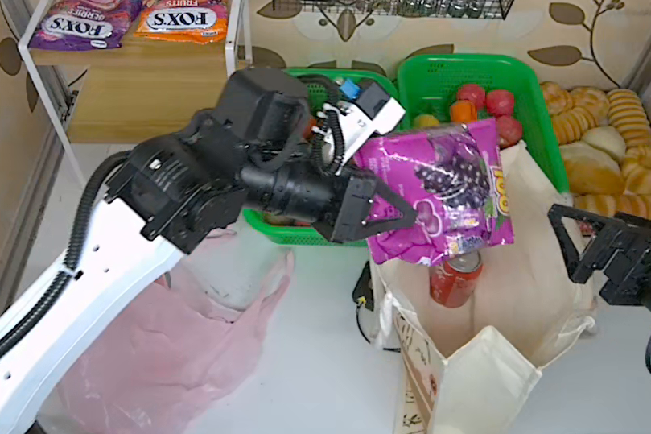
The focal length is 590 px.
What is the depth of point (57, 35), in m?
0.83
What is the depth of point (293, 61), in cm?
117.7
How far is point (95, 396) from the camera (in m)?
0.76
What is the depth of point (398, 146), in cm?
55.6
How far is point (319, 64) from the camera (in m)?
1.18
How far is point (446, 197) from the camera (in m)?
0.57
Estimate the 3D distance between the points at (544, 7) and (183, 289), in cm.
81.2
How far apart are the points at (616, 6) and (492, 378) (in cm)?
77.7
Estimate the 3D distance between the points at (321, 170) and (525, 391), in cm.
32.2
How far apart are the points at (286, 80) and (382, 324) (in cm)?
32.5
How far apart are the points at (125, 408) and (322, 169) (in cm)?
45.6
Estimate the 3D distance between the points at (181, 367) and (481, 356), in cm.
42.9
